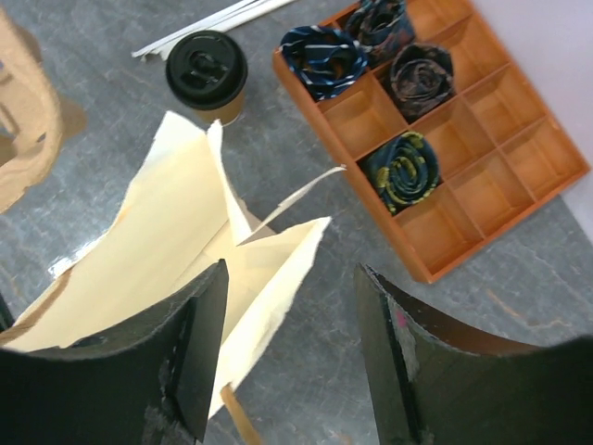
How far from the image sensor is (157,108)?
18.93 inches

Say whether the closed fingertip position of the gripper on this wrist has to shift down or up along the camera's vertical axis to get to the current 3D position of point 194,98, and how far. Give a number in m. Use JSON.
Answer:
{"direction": "up", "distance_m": 0.154}

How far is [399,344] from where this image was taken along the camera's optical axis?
0.287 feet

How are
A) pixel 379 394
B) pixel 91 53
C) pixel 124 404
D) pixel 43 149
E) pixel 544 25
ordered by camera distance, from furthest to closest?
pixel 91 53 > pixel 544 25 > pixel 43 149 > pixel 379 394 > pixel 124 404

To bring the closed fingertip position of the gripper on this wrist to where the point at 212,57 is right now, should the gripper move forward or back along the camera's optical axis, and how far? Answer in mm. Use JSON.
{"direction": "forward", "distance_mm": 235}

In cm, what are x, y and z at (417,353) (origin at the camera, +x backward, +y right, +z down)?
(-7.5, 2.6, 2.7)

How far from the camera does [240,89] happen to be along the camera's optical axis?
398 millimetres

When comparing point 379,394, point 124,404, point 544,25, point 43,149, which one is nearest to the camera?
point 124,404

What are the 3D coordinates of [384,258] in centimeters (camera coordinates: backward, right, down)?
(-47.7, 11.9, 4.6)

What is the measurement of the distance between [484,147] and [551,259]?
0.182 meters

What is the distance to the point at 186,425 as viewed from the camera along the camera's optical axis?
94 millimetres

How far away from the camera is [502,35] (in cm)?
47.3

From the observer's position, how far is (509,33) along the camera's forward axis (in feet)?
1.522

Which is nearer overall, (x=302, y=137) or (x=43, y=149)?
(x=43, y=149)

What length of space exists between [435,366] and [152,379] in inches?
2.15

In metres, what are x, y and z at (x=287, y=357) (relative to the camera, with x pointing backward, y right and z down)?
(-0.455, -0.009, 0.169)

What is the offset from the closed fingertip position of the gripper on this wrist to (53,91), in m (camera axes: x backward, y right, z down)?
(-0.012, -0.107, -0.080)

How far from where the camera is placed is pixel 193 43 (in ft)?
1.263

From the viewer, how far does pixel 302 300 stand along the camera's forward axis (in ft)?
1.522

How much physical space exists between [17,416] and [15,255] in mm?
517

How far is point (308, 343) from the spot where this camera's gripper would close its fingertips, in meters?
0.337

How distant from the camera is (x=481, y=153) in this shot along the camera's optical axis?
1.577 ft

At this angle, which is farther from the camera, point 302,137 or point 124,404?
point 302,137

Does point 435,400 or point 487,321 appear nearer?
point 435,400

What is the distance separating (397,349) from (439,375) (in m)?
0.025

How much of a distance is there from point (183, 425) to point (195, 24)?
529 millimetres

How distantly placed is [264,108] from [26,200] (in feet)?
1.079
